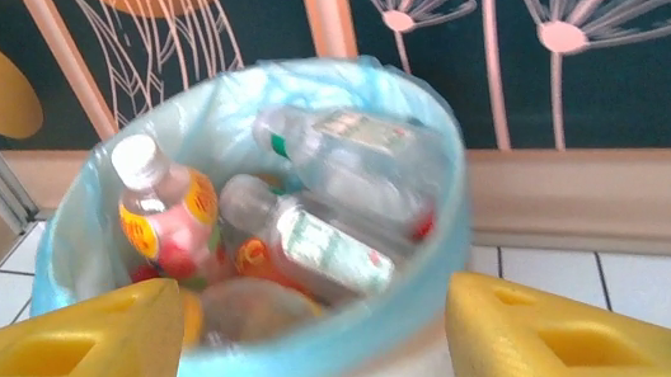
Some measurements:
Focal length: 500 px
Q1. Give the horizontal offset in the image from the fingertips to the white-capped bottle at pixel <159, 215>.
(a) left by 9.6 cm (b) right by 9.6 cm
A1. (a)

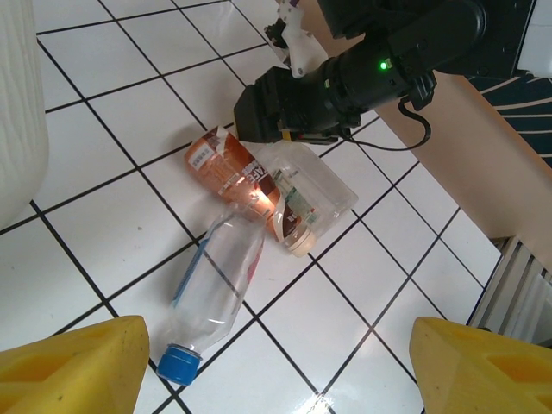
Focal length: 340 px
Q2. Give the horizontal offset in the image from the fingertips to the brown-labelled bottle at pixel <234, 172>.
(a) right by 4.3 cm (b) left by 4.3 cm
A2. (b)

